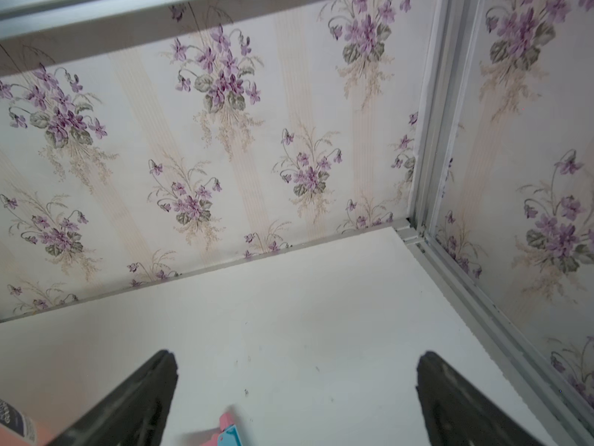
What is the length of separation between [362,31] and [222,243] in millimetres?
409

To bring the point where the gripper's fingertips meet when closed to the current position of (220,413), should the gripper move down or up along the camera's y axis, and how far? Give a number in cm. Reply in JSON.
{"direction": "down", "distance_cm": 16.1}

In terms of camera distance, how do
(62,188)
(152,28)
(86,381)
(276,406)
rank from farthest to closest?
(62,188) → (86,381) → (152,28) → (276,406)

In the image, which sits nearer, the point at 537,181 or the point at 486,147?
the point at 537,181

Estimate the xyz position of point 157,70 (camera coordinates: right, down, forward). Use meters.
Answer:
(-0.198, -0.201, 0.347)

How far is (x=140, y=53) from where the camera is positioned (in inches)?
13.19

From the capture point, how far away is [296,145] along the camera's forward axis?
431 mm

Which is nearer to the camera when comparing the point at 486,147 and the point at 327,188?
the point at 486,147

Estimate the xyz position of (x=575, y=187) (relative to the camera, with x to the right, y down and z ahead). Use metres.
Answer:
(0.300, -0.036, 0.276)

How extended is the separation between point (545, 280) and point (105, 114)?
0.64 m

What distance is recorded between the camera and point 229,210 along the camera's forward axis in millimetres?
474

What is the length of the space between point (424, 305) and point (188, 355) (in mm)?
347

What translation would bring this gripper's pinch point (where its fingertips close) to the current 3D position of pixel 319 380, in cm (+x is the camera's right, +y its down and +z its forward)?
(2.9, 13.1, 21.5)

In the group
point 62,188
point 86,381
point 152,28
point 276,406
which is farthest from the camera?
point 62,188

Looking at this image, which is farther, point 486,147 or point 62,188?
point 62,188

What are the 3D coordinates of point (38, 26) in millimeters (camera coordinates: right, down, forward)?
(-280, -198, 262)

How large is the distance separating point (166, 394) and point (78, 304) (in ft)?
1.75

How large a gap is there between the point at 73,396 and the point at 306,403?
0.32 m

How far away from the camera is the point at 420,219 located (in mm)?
518

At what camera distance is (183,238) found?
1.583 ft

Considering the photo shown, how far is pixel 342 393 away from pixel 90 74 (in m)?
0.51

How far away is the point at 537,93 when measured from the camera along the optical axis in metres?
0.29

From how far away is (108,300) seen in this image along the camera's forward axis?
462 mm

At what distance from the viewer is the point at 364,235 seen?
497mm

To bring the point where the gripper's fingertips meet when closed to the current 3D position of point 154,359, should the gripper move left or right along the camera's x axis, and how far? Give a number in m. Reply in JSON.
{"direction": "left", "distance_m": 0.049}

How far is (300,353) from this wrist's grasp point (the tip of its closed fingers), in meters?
0.27

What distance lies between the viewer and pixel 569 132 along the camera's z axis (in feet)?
0.89
